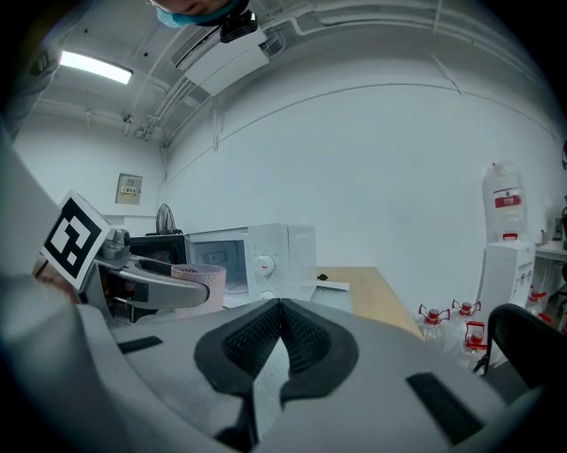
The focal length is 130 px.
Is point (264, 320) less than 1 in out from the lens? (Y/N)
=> N
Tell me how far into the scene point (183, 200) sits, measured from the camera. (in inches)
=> 64.2 in
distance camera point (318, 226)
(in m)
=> 0.865 m
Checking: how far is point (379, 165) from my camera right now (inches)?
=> 27.1 in
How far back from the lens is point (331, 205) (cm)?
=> 82.6 cm
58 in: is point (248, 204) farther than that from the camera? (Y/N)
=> N
